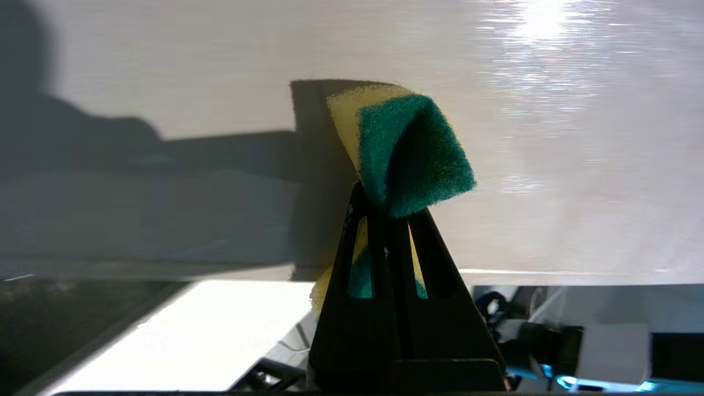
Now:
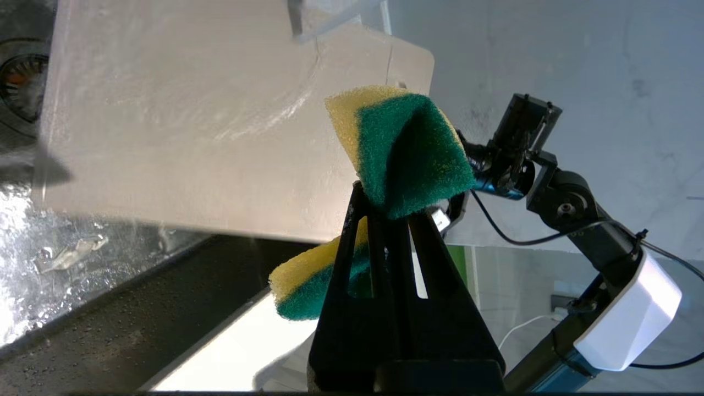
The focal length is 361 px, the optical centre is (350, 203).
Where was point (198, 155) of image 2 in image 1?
out of view
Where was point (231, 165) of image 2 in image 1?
out of view
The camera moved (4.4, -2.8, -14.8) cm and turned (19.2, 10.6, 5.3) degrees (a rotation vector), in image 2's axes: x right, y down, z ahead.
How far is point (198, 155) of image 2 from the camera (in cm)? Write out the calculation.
Match in image 1: out of view, so can't triangulate
Depth by eye ≈ 36.3 cm
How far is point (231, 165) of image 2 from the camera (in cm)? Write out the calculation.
Match in image 1: out of view, so can't triangulate
Depth by eye ≈ 37.8 cm
